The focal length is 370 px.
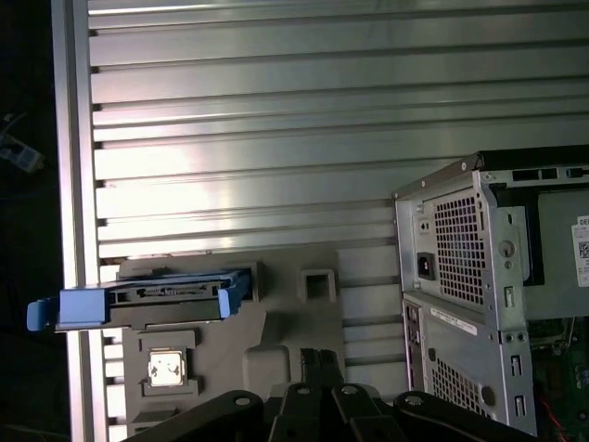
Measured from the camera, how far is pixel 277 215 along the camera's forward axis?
14.74 inches

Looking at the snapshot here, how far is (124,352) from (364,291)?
24.4 centimetres

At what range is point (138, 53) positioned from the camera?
38.0 centimetres

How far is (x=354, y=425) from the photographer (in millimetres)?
89

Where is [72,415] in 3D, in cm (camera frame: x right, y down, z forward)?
(-22.0, 19.3, 35.7)

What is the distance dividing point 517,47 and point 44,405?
150.5cm

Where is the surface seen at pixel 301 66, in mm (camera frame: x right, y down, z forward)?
(8, -161, 383)

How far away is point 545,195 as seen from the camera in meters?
0.220

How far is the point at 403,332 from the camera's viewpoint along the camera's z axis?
370mm

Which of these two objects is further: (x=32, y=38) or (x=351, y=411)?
(x=32, y=38)

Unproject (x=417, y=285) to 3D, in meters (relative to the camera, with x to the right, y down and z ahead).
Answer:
(0.119, 0.062, 0.353)

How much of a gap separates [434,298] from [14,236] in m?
1.328

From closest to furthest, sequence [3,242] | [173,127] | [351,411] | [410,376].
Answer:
[351,411]
[410,376]
[173,127]
[3,242]

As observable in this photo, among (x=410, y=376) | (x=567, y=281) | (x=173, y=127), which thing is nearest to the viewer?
(x=567, y=281)

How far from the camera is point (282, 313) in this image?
36.3 cm

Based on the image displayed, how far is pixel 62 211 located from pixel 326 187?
0.268 metres

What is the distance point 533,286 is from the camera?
217 mm

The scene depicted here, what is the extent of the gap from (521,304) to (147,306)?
214 millimetres

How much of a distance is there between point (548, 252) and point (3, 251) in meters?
1.439

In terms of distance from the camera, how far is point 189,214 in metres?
0.372

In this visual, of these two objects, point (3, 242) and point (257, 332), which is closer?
point (257, 332)

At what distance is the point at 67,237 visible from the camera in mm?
367
